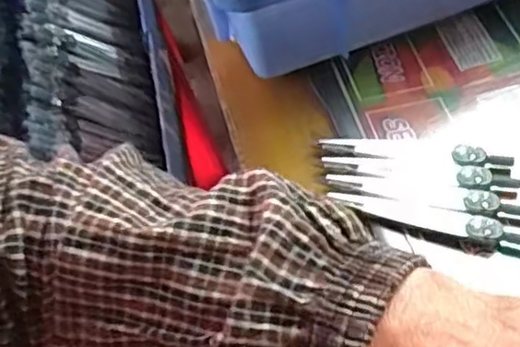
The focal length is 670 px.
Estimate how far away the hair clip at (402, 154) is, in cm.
37.7
